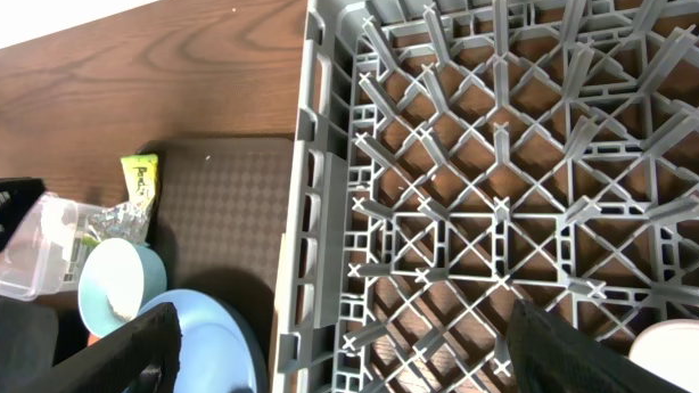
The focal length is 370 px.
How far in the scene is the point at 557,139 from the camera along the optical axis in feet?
1.046

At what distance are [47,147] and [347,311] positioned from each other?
2.088 feet

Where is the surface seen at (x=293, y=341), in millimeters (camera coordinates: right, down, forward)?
(-46, 118, 300)

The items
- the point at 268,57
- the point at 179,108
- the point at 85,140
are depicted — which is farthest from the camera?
the point at 85,140

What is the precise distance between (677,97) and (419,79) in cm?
20.7

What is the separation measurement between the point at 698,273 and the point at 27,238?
853 millimetres

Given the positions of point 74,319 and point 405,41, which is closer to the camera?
point 405,41

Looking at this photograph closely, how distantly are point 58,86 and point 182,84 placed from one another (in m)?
0.322

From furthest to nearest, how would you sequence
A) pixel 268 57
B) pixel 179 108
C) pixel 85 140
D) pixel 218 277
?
pixel 85 140 > pixel 179 108 > pixel 268 57 > pixel 218 277

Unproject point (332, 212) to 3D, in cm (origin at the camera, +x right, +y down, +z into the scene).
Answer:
(-1.6, 1.5, 35.6)

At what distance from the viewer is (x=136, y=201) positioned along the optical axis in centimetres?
48.6

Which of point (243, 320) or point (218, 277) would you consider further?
point (218, 277)

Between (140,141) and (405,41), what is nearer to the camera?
(405,41)

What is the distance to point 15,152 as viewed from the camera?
685 mm

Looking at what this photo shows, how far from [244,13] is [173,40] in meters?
0.134

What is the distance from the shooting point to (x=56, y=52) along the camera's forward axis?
68.9 cm

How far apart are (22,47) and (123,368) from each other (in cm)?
98.5

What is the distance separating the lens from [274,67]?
46.9cm

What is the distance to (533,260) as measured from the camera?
30.8 centimetres

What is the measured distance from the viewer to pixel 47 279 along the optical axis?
44.1cm

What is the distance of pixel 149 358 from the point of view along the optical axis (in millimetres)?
72

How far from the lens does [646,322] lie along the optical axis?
271mm

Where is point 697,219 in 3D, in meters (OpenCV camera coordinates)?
(0.252, 0.017, 0.267)
